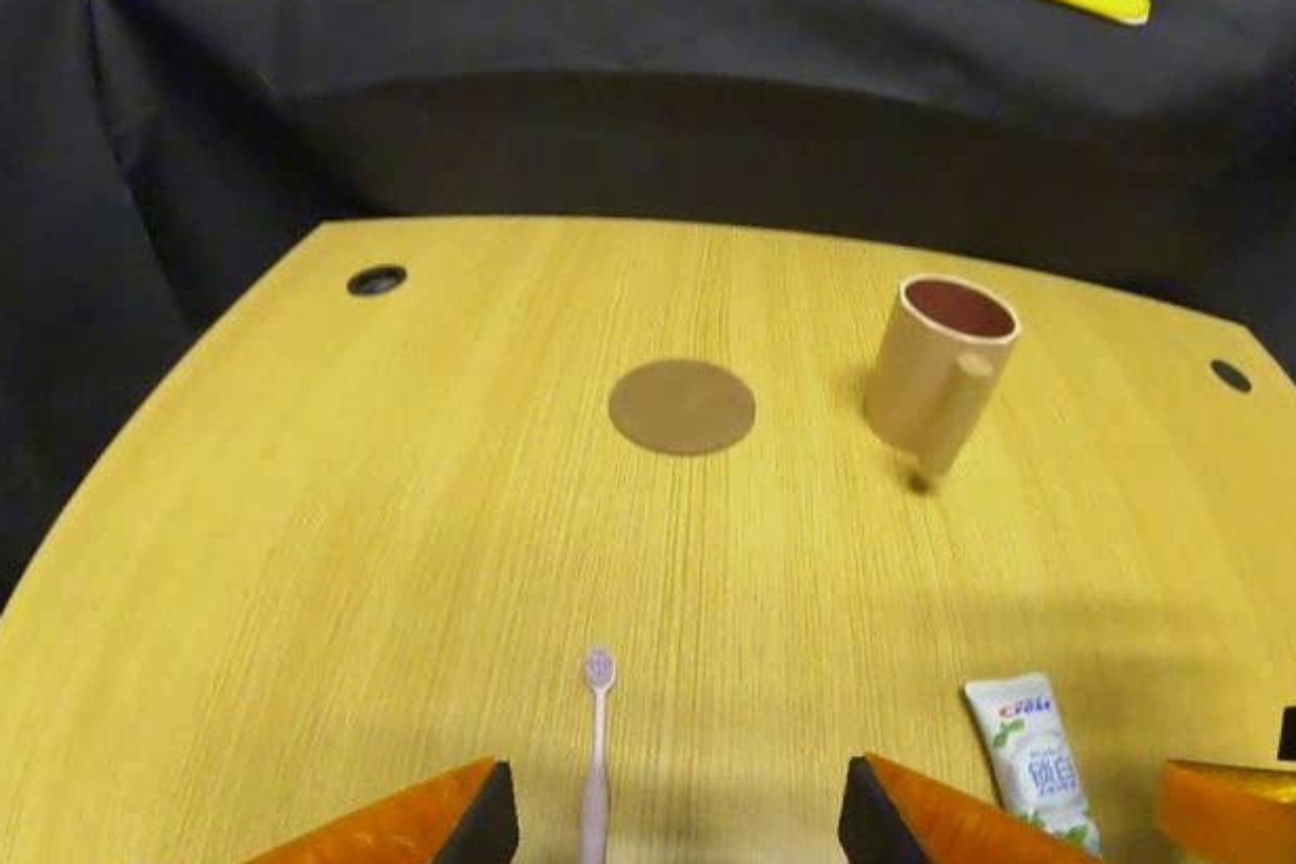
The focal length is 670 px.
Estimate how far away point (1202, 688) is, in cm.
25.9
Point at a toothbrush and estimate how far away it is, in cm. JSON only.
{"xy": [599, 658], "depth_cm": 25.8}
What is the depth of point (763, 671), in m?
0.265
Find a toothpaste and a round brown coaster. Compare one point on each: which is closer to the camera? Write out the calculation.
Toothpaste: at (1010, 700), depth ≈ 24.5 cm
Round brown coaster: at (683, 401), depth ≈ 37.8 cm
Depths: 24.5 < 37.8
Closer: toothpaste
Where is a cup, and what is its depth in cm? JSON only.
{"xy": [917, 405], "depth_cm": 33.5}
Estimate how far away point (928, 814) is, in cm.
11.1
